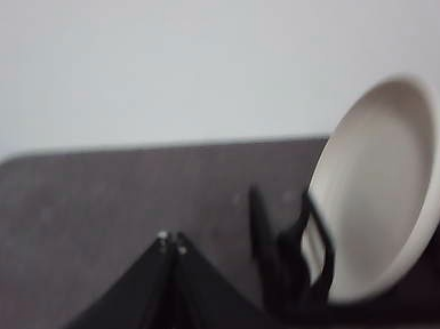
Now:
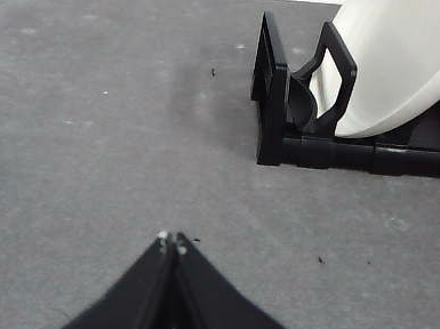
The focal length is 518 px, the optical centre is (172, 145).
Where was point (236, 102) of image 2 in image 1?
[238, 263]
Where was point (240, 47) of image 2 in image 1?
[236, 200]
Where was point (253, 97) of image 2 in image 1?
[253, 256]
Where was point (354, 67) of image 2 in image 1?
[332, 242]
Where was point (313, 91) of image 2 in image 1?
[305, 251]
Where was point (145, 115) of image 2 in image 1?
hidden
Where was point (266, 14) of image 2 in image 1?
[252, 187]
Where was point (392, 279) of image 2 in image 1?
out of view
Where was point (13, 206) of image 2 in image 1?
out of view
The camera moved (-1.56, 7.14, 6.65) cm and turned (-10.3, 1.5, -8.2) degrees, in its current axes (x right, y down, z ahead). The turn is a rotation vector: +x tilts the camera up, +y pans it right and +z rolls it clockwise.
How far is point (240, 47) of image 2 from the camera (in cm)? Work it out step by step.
Same point in image 1: (236, 200)
Lens distortion: small
Corrected for the turn = (236, 200) rotated by (10.3, -1.5, 8.2) degrees = (220, 114)
Shift in y = 114 - 47 = 67 px
Pixels from centre = 114 - 145 = -31 px
Depth = (focal length · move down - pixels from centre · move ahead) / shift = (518 · 7.14 - (-31) · 6.65) / 67 = (3698.52 - (-206.15)) / 67 = 3904.67 / 67 = 58.3 cm
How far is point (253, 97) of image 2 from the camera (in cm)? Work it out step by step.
Same point in image 1: (253, 256)
Lens distortion: small
Corrected for the turn = (253, 256) rotated by (10.3, -1.5, 8.2) degrees = (228, 170)
Shift in y = 170 - 97 = 73 px
Pixels from centre = 170 - 145 = 25 px
Depth = (focal length · move down - pixels from centre · move ahead) / shift = (518 · 7.14 - 25 · 6.65) / 73 = (3698.52 - 166.25) / 73 = 3532.27 / 73 = 48.4 cm
